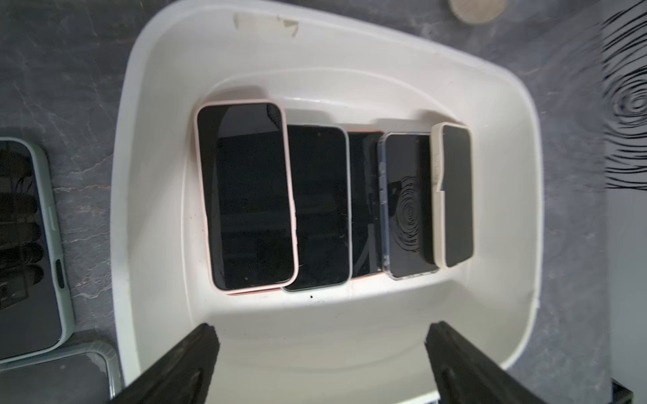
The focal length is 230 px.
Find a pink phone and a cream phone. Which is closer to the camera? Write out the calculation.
Pink phone: pixel (245, 196), depth ~ 19.1 cm
Cream phone: pixel (453, 196), depth ~ 25.3 cm
Depths: 19.1 < 25.3
Answer: pink phone
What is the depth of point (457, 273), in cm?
29.3
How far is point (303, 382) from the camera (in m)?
0.193
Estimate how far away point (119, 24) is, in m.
0.190
